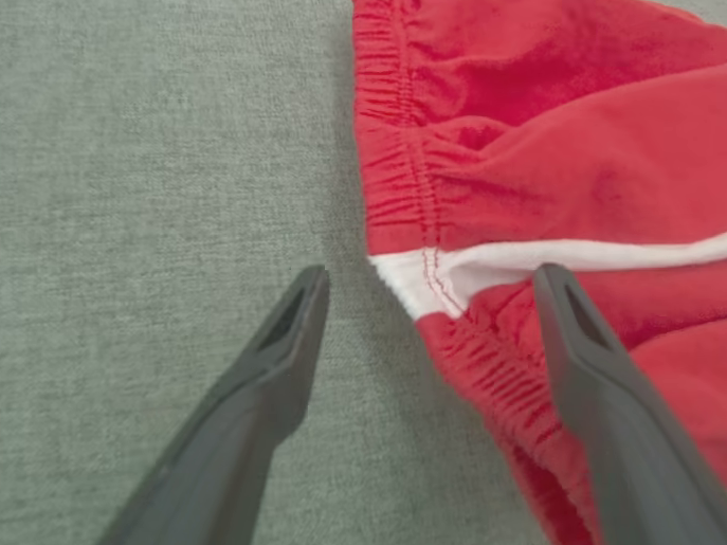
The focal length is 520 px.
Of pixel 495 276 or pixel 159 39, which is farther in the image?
pixel 159 39

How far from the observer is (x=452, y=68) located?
0.487ft

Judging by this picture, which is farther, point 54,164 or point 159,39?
point 159,39

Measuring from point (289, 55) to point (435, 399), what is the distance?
0.405ft

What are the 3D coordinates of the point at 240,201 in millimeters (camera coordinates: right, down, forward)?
(-34, -20, 149)

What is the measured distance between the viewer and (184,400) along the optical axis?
0.413 feet

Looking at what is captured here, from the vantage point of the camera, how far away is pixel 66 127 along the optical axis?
15.0 cm

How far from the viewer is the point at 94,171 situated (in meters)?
0.15

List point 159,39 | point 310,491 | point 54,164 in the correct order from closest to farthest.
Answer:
point 310,491
point 54,164
point 159,39

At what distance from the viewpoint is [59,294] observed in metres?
0.13

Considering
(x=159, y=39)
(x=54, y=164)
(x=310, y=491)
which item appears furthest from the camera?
(x=159, y=39)

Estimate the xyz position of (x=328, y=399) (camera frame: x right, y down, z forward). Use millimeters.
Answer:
(-8, 32, 131)

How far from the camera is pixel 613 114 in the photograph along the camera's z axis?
0.14m

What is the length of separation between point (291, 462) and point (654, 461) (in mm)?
86

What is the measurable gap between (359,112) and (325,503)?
0.10 meters

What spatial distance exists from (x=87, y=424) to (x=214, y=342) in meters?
0.03

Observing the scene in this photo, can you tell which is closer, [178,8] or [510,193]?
[510,193]

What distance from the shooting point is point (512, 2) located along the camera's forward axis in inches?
6.09

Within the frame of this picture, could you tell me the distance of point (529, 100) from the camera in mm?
157

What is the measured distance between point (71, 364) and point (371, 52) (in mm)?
116

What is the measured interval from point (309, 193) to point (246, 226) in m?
0.02

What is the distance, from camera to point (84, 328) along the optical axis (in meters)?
0.13

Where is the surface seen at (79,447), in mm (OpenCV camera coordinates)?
(-62, 39, 120)
